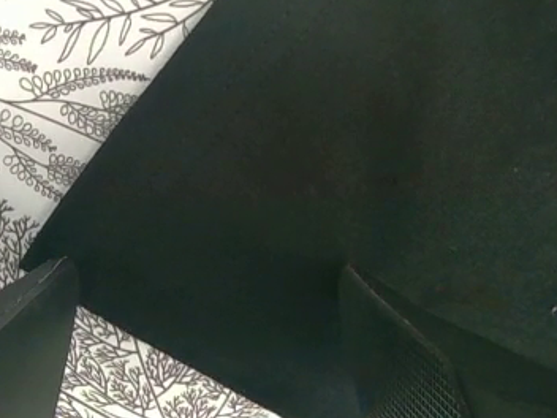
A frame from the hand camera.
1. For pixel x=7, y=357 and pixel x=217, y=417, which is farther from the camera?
pixel x=217, y=417
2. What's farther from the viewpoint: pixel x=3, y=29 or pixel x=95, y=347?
pixel x=95, y=347
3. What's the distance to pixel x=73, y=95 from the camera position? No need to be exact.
0.14 m
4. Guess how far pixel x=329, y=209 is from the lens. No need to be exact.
0.15 m
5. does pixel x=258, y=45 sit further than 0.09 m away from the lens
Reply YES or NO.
YES
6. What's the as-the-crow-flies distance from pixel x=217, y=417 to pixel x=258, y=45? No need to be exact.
0.10 m
